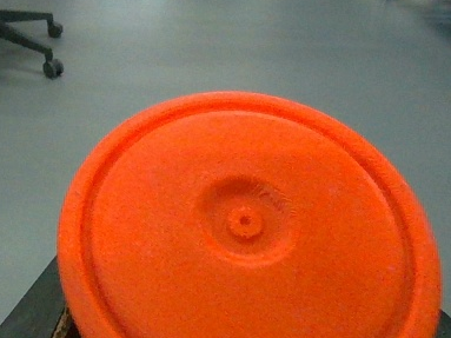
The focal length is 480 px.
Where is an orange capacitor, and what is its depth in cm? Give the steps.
Position in the image: (249, 247)
Opposite edges: (58, 249), (436, 249)
Size in the image = 436 - 58 = 378 px
Actual size: about 5.2 cm
Depth = focal length * actual size / size in the image = 480 * 5.2 / 378 = 6.6 cm
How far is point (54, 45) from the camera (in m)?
1.777
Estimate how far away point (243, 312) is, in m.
0.061
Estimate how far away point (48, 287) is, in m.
0.071
